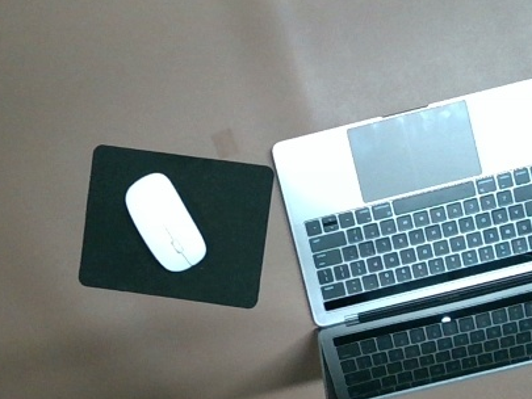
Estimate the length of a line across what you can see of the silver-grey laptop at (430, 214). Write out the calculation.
True span ≈ 20.9 cm
Opposite edges: (405, 111), (450, 295)
Span in the image = √((450 − 405)² + (295 − 111)²) = 189 px
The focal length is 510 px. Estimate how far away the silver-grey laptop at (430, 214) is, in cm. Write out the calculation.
Depth = focal length × true span / span in the image = 510 × 20.9 / 189 = 56.4 cm
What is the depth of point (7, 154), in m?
0.576
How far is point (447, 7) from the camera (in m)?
0.554
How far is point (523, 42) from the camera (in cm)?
55.3
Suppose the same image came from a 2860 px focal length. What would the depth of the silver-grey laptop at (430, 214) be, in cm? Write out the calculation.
Depth = focal length × true span / span in the image = 2860 × 20.9 / 189 = 316.3 cm
